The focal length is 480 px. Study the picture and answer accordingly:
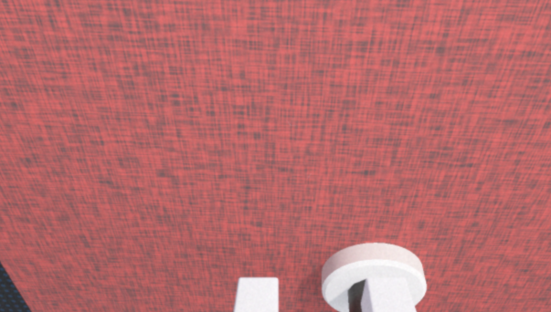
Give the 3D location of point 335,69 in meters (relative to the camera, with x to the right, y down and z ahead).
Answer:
(0.037, -0.053, 0.292)

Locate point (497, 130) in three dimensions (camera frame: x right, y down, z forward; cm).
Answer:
(14.7, -1.7, 31.7)

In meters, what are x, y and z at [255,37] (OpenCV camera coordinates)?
(-0.012, -0.069, 0.281)

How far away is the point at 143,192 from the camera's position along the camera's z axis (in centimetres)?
37.4

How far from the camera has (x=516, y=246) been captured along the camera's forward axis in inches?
15.58

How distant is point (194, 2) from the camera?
26.8 centimetres

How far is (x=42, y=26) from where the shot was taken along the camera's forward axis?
283 mm

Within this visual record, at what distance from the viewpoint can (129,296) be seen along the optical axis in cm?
47.7

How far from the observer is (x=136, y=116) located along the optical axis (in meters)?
0.32

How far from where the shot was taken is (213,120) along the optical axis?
0.32 metres

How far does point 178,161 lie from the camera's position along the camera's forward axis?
1.150ft

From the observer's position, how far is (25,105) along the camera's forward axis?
323 millimetres
